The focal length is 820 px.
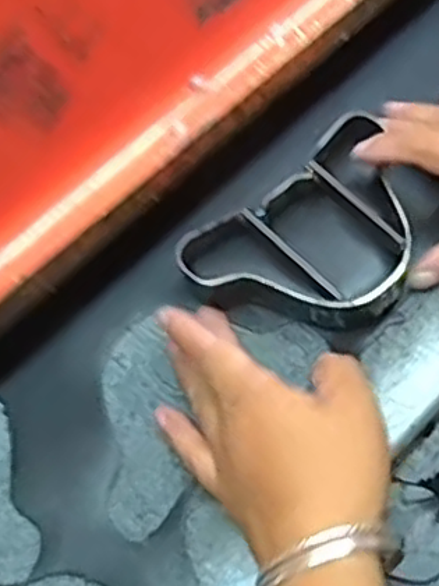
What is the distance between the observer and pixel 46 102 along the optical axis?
384 mm

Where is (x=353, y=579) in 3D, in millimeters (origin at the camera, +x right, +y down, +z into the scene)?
(52, 109, 322)

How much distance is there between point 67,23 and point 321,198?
0.562ft

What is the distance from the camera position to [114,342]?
468mm

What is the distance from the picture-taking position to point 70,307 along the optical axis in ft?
1.57

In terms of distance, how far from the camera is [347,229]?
0.45m

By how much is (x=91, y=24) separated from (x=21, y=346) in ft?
0.62

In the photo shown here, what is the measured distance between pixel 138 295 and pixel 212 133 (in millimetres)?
101

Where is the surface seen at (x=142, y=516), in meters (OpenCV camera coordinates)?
(-0.036, 0.108, 0.423)

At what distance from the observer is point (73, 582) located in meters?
0.42

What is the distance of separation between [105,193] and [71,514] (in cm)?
16.0

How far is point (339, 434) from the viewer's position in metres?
0.35

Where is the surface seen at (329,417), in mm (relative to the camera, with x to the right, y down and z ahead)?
(48, 53, 359)

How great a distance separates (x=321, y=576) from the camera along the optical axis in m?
0.32

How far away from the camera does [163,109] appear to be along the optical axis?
17.34 inches

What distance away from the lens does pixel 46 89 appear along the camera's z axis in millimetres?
380

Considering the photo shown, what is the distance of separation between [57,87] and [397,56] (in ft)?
0.84
